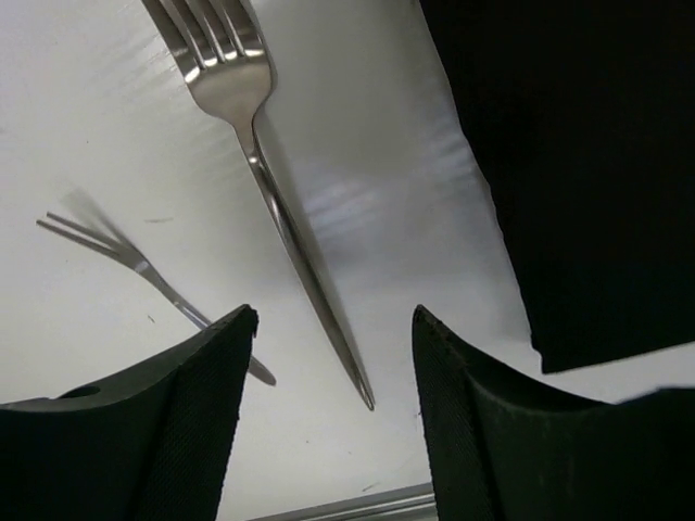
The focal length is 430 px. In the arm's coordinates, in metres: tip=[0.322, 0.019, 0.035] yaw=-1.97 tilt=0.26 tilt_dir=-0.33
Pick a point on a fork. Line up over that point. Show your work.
Fork: pixel (213, 40)
Spot straight below the gripper: (334, 265)
Gap right in the picture ≈ -0.032 m
Gap up in the picture ≈ 0.082 m
Picture right, in the arm's axes = (cos(yaw), sin(yaw)) = (cos(-1.97), sin(-1.97)) = (-0.389, -0.921)
Picture up, in the arm's axes = (-sin(yaw), cos(yaw)) = (0.921, -0.389)
Move = gap right × picture right + gap up × picture up = -0.032 × (-0.389, -0.921) + 0.082 × (0.921, -0.389) = (0.088, -0.002) m
Goal = tip + move = (0.322, 0.019) + (0.088, -0.002) = (0.410, 0.017) m
Distance to move = √(0.088² + (-0.002)²) = 0.088 m
Lined up before the move (within 0.02 m)? 0.088 ≥ 0.02, so no
